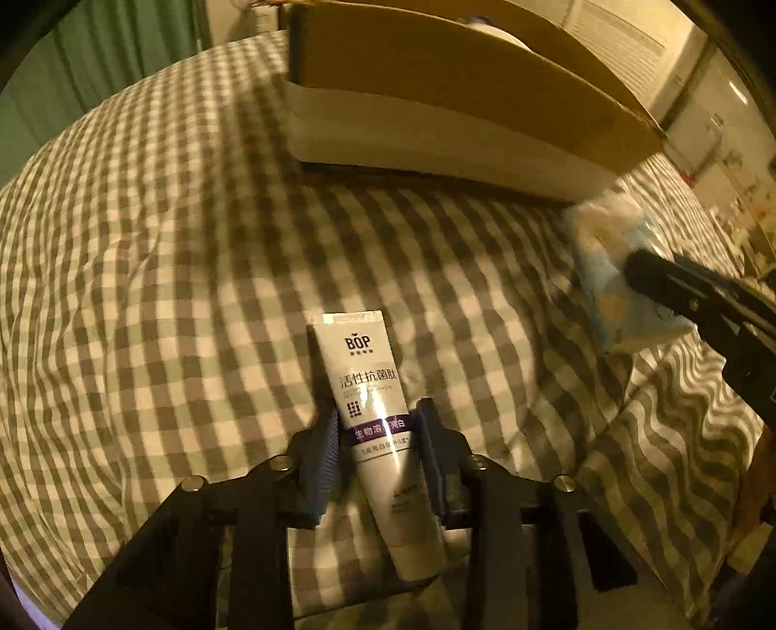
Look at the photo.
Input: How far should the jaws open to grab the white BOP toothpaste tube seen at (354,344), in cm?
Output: Around 2.2 cm, I'd say.
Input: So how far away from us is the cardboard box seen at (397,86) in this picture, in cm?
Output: Roughly 8.8 cm.
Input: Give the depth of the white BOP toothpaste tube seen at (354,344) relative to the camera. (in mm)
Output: Roughly 112 mm from the viewpoint.
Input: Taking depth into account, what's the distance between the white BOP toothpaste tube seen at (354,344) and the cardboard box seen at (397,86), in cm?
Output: ~10.5 cm
